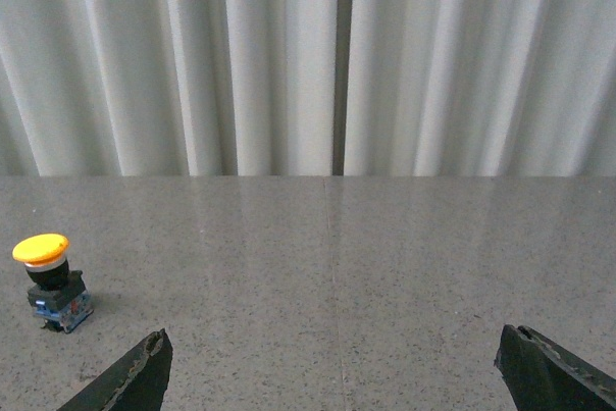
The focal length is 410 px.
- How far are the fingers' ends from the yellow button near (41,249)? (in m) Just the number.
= 0.291
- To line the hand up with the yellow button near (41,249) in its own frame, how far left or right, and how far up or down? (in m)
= 0.201 to the left; 0.086 down
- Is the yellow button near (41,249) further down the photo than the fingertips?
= no
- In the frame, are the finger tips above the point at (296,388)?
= yes
